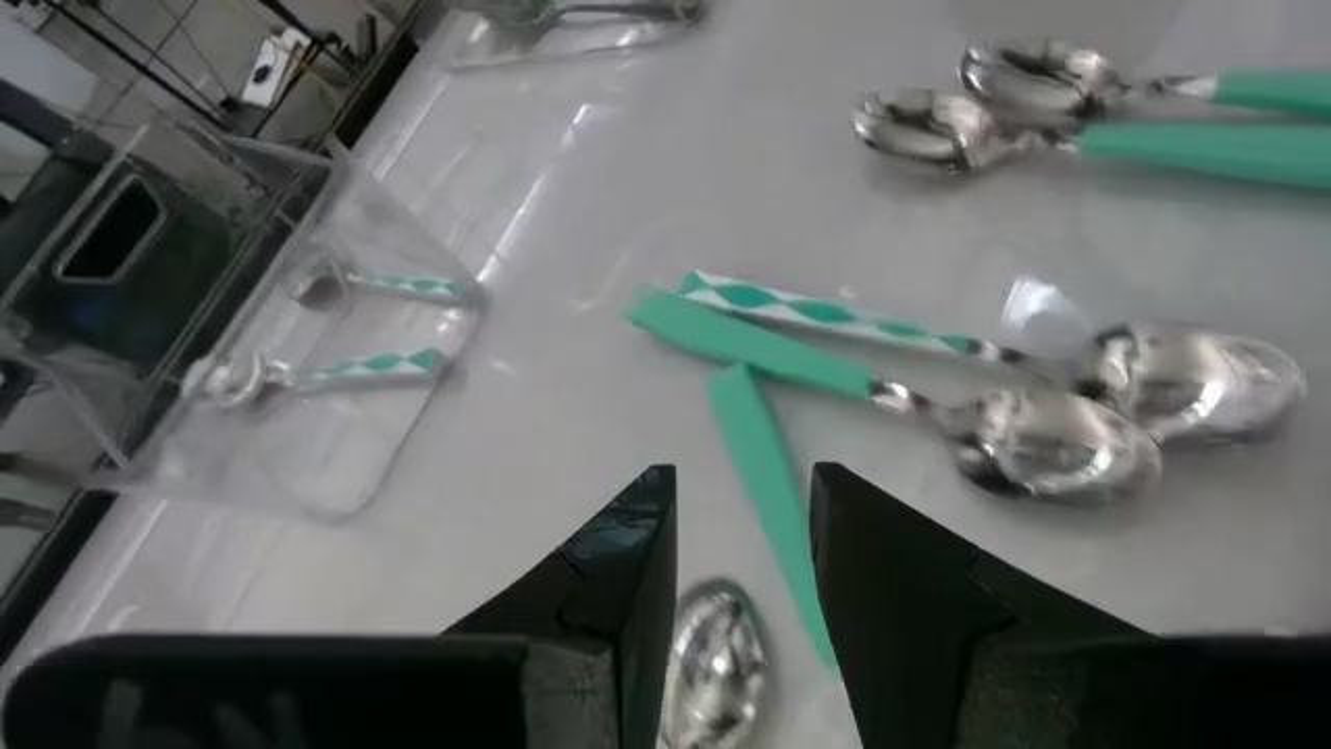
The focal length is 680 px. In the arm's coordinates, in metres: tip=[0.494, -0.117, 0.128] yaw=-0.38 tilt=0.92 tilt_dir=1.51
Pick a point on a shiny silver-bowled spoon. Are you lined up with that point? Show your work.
Shiny silver-bowled spoon: pixel (718, 652)
Spot straight below the gripper: (859, 622)
Offset right in the image ~ -0.045 m
Offset up in the image ~ -0.007 m
Image right, in the arm's axes = (cos(yaw), sin(yaw)) = (cos(-0.38), sin(-0.38)) = (0.929, -0.371)
Image up, in the arm's axes = (-sin(yaw), cos(yaw)) = (0.371, 0.929)
Move = offset right * image right + offset up * image up = -0.045 * (0.929, -0.371) + (-0.007) * (0.371, 0.929) = (-0.044, 0.010) m
Goal = tip + move = (0.494, -0.117) + (-0.044, 0.010) = (0.450, -0.107) m
Distance to move = sqrt((-0.044)**2 + 0.010**2) = 0.045 m
Lined up (within 0.02 m)? 0.045 >= 0.02, so no
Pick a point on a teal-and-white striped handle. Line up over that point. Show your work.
Teal-and-white striped handle: pixel (760, 302)
Spot straight below the gripper: (859, 622)
Offset right in the image ~ -0.020 m
Offset up in the image ~ 0.121 m
Image right, in the arm's axes = (cos(yaw), sin(yaw)) = (cos(-0.38), sin(-0.38)) = (0.929, -0.371)
Image up, in the arm's axes = (-sin(yaw), cos(yaw)) = (0.371, 0.929)
Move = offset right * image right + offset up * image up = -0.020 * (0.929, -0.371) + 0.121 * (0.371, 0.929) = (0.026, 0.120) m
Goal = tip + move = (0.494, -0.117) + (0.026, 0.120) = (0.520, 0.003) m
Distance to move = sqrt(0.026**2 + 0.120**2) = 0.123 m
Lined up before moving (within 0.02 m)? 0.123 >= 0.02, so no
